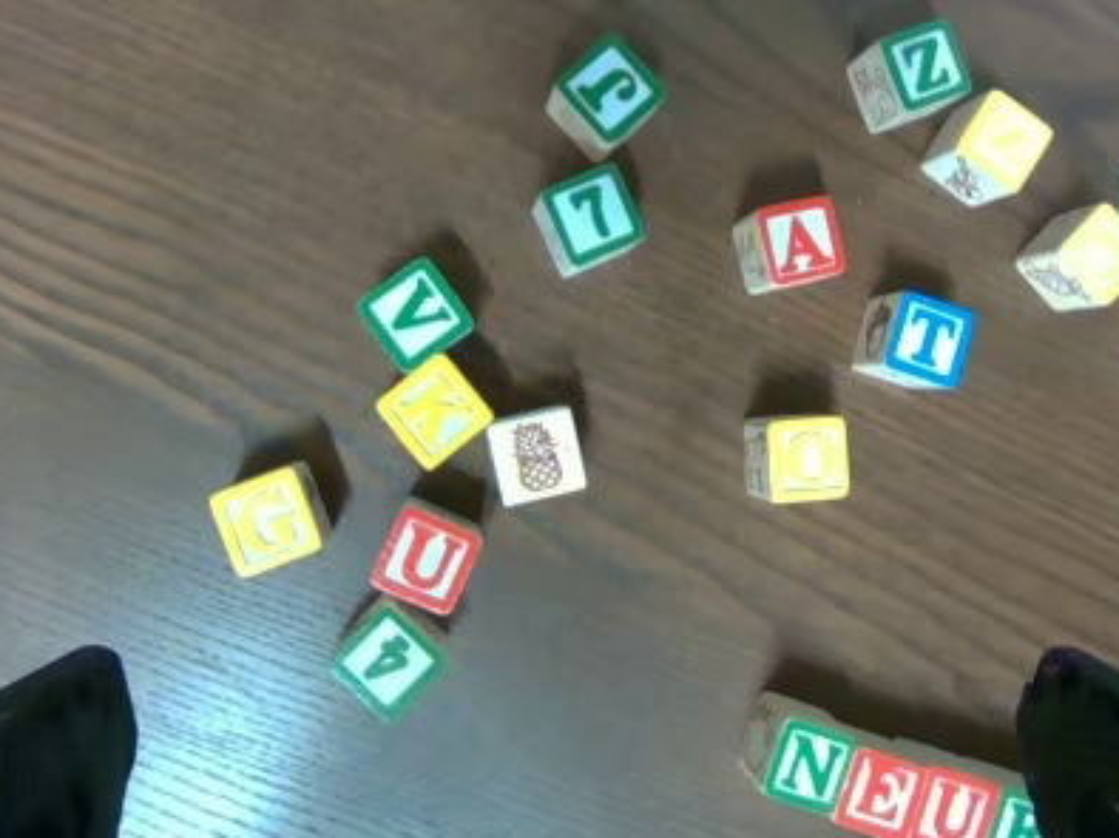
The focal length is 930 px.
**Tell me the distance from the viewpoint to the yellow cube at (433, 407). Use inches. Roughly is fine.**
It's about 13 in away.

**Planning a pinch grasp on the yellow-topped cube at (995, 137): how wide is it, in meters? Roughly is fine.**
Just about 0.04 m.

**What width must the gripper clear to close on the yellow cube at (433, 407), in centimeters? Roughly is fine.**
Around 3 cm across.

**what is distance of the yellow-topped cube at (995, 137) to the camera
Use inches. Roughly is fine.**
I'd say 14 in.

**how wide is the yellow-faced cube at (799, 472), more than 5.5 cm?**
no

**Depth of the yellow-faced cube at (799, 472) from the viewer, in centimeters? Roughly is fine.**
The camera is 34 cm from the yellow-faced cube at (799, 472).

